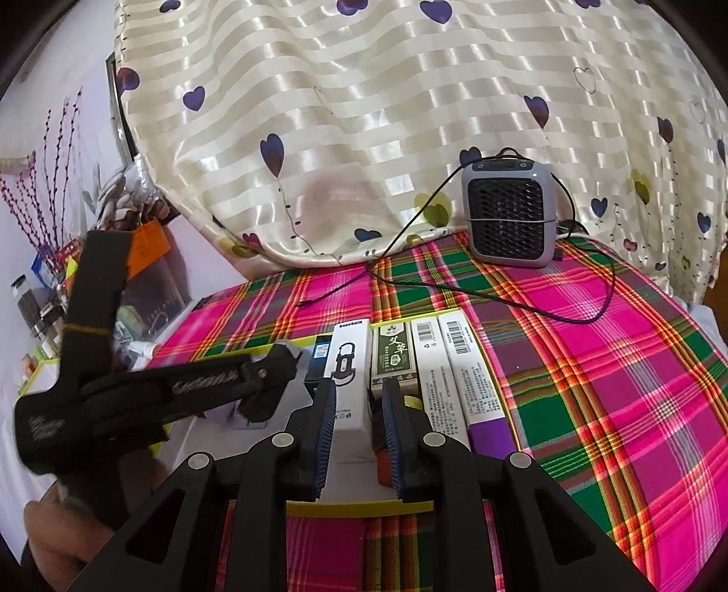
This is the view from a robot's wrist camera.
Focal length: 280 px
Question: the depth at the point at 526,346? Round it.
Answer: 0.21 metres

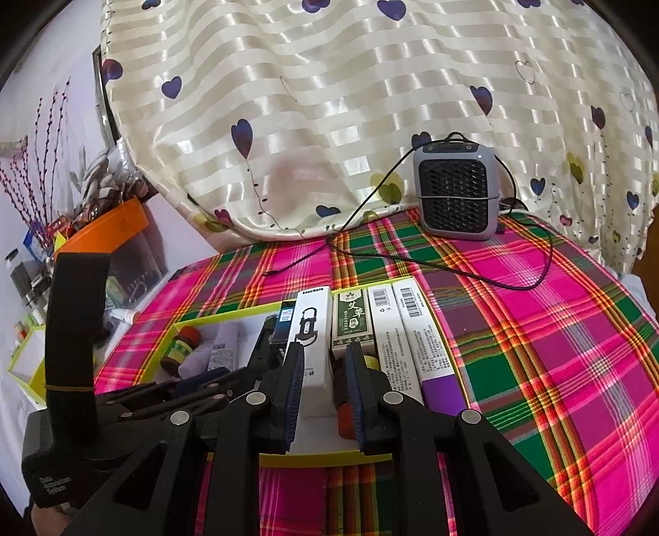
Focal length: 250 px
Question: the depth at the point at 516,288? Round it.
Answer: 0.21 metres

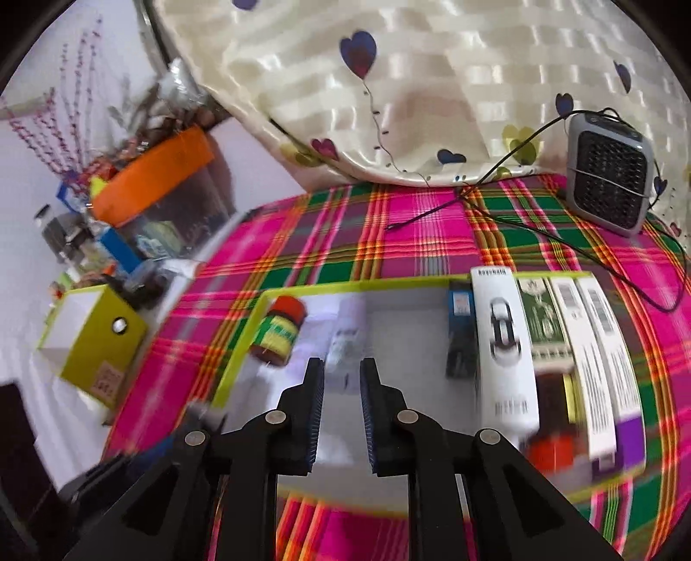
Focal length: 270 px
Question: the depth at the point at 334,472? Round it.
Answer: 0.14 metres

